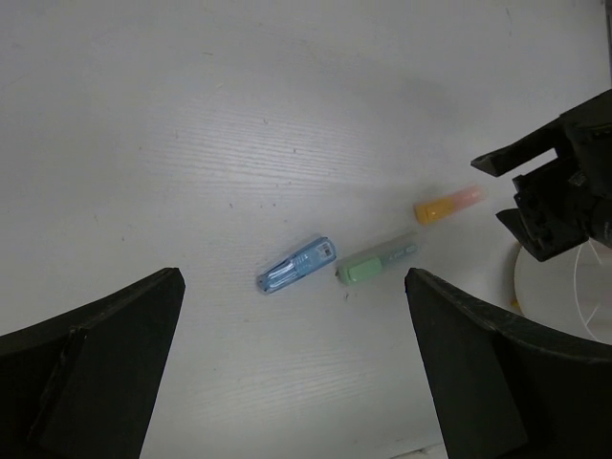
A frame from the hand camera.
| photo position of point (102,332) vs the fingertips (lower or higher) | lower |
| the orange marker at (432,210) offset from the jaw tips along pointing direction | 21.7 cm |
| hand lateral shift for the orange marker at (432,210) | right 15.3 cm |
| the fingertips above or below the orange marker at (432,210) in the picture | below |
